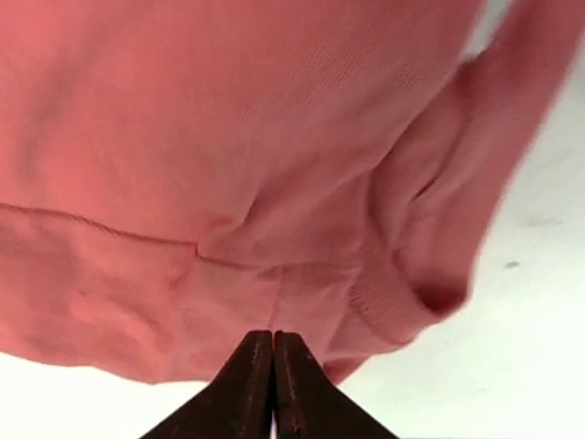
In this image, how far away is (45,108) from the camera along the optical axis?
0.14 metres

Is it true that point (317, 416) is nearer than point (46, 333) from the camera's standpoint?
Yes

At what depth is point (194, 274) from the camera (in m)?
0.17

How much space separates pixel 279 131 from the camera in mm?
146

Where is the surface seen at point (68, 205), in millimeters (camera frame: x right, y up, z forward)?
(-54, 3, 153)

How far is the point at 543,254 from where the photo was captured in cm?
20.2

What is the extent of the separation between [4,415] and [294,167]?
0.425ft

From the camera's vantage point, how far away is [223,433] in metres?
0.08

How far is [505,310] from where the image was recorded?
215mm

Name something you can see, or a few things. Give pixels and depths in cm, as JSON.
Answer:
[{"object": "rumpled hem", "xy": [246, 108], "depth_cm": 14.1}]

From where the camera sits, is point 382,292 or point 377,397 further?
point 377,397

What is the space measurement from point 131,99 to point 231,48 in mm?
24

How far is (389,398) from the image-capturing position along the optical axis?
0.23 metres

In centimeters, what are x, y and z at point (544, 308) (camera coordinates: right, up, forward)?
(8.5, -3.0, 21.8)

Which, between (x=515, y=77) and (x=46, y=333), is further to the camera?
(x=46, y=333)

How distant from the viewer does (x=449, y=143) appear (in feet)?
0.52

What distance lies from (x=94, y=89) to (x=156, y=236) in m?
0.04

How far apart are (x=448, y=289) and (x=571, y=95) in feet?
0.20
